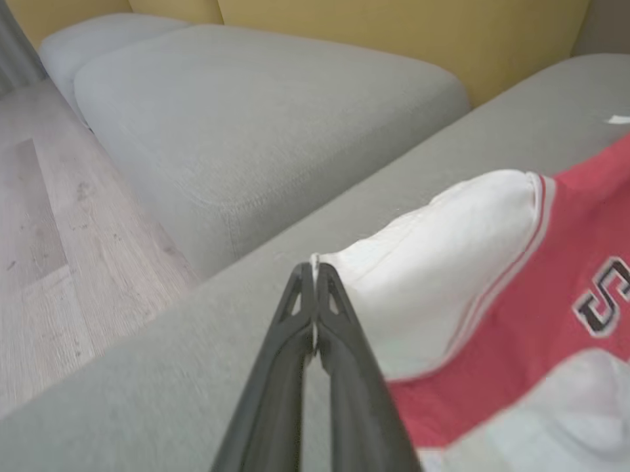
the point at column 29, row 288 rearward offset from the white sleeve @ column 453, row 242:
687 mm
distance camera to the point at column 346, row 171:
457 mm
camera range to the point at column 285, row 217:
418 mm
